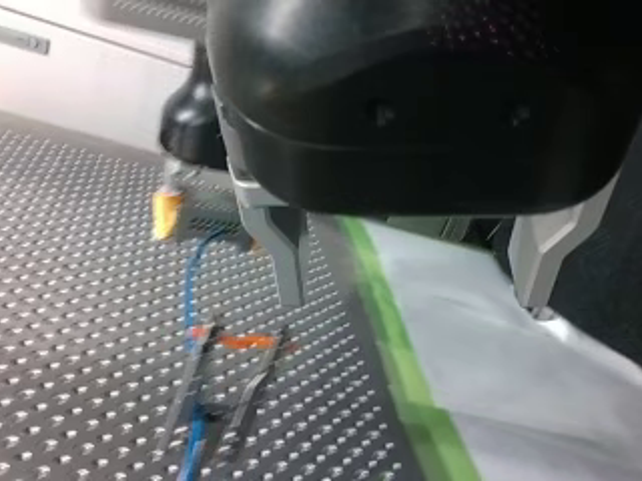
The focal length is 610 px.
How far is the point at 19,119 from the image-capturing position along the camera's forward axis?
782 mm

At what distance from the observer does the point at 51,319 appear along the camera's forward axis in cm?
46.3

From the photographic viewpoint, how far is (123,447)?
37.7 centimetres

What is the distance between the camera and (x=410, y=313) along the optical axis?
2.203 feet

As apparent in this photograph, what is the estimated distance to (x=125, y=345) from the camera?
46.2cm

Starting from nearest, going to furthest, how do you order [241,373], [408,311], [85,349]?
[85,349], [241,373], [408,311]

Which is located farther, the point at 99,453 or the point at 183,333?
the point at 183,333

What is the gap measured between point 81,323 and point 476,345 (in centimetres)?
41.0

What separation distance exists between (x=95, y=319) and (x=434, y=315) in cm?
37.3

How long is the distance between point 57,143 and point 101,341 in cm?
38.4

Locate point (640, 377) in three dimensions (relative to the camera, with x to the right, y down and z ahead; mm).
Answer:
(412, 177, 755)

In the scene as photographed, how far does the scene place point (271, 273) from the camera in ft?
2.085

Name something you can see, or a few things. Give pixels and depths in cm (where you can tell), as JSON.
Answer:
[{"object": "blue cable", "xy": [189, 291]}, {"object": "orange-tipped clip", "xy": [237, 341], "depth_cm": 23.0}]

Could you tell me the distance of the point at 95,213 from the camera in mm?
629

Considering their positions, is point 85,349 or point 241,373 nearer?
point 85,349

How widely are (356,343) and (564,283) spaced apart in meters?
0.414

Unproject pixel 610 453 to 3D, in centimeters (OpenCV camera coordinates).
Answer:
(27.6, 20.4, 55.9)

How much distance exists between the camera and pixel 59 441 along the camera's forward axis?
1.199 ft
